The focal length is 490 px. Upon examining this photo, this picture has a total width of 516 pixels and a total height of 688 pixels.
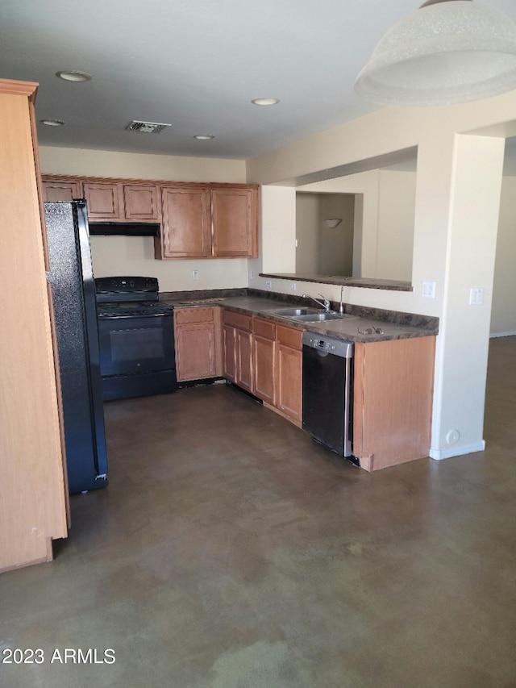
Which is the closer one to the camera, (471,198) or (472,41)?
(472,41)

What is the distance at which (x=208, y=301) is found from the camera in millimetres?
5254

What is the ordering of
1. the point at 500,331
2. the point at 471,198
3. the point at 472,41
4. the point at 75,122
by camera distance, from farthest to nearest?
the point at 500,331, the point at 75,122, the point at 471,198, the point at 472,41

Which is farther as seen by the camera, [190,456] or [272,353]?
[272,353]

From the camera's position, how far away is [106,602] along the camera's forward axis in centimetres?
203

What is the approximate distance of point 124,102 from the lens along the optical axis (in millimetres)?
3289

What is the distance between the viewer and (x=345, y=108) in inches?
137

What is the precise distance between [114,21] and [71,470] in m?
2.36

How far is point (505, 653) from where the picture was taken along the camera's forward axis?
1.74 meters

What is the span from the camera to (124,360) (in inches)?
184

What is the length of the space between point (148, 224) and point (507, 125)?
11.1 ft

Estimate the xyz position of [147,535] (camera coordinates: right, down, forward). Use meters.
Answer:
(-0.57, 0.98, 2.51)

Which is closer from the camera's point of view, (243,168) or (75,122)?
(75,122)

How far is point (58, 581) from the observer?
216 centimetres

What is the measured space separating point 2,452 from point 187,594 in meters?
1.02

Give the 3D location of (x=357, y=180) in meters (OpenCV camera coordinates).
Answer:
(1.27, -2.08, 6.23)

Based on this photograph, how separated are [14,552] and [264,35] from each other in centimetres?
266

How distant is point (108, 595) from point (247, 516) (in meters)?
0.84

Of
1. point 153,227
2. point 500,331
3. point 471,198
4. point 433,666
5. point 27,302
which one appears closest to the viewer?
point 433,666

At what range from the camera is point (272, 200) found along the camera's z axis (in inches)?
211

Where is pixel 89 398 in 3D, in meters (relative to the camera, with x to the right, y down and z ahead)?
(-1.00, 0.33, 2.91)

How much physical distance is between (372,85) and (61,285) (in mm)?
2012

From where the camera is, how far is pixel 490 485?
2.98 metres
